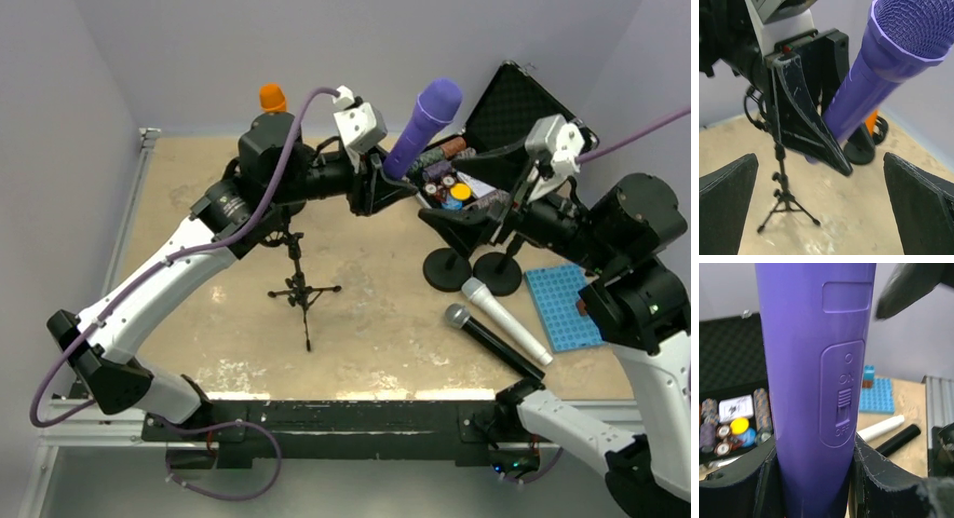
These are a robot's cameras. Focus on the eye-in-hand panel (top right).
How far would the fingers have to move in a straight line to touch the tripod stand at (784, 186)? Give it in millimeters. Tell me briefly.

The gap between the jaw tips and the tripod stand at (784, 186) is about 406mm.

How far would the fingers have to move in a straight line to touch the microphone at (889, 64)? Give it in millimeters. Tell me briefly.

The gap between the jaw tips and the microphone at (889, 64) is about 77mm.

